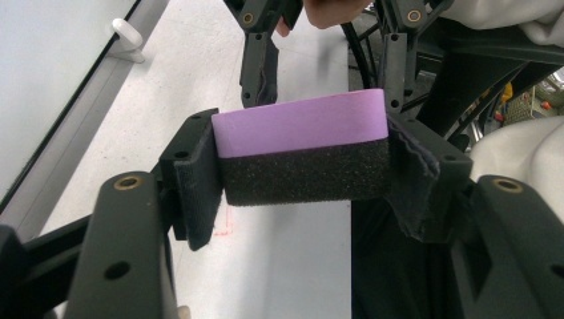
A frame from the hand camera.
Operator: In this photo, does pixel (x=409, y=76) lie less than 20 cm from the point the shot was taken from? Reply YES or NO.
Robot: YES
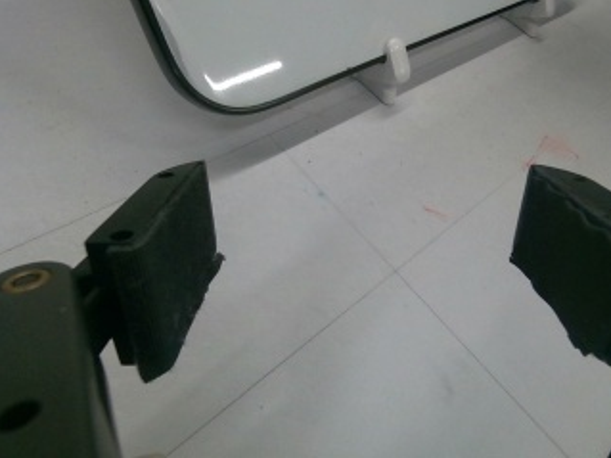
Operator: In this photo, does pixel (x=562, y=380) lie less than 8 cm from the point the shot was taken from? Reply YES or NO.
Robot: NO
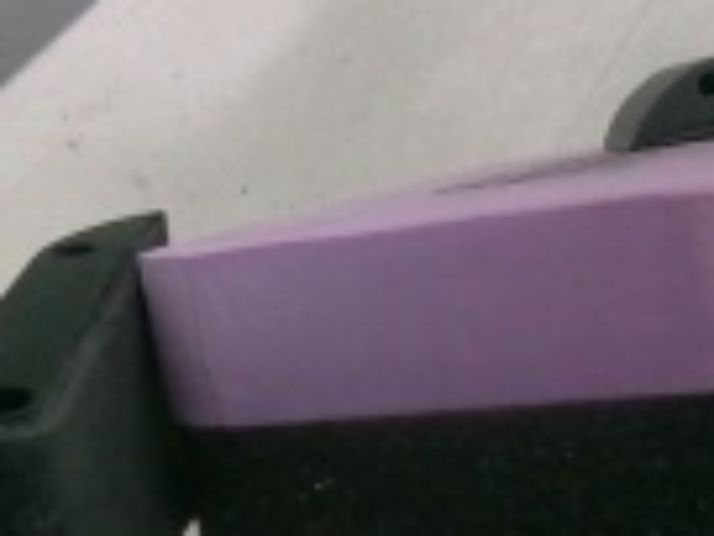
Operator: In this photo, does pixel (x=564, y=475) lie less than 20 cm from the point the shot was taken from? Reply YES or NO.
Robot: YES
